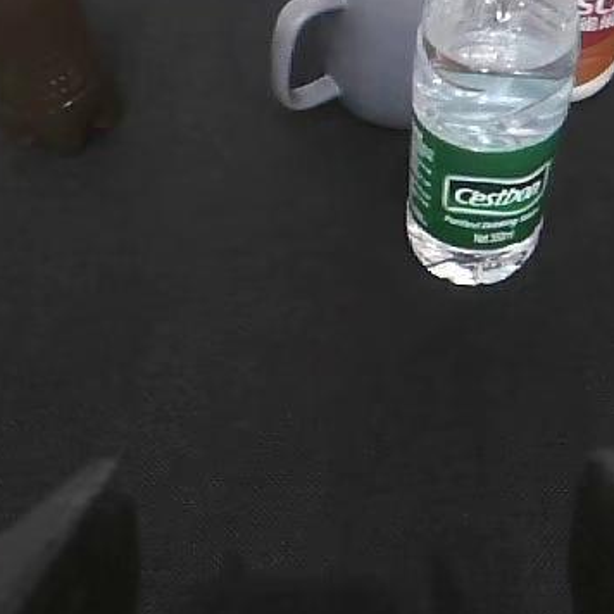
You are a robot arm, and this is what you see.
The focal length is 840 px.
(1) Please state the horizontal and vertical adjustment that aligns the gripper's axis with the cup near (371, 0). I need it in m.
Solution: Move 0.009 m to the right and 0.060 m up.
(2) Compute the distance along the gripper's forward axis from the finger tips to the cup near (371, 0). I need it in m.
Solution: Looks like 0.223 m.
